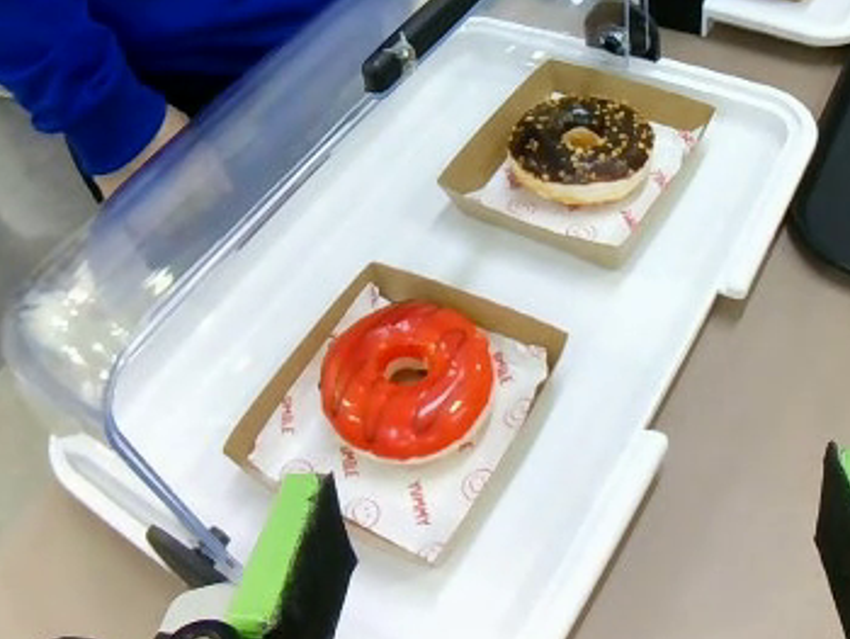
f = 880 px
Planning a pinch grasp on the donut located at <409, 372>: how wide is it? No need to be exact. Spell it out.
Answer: ninety millimetres
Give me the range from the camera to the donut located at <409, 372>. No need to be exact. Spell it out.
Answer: four hundred fifty-seven millimetres
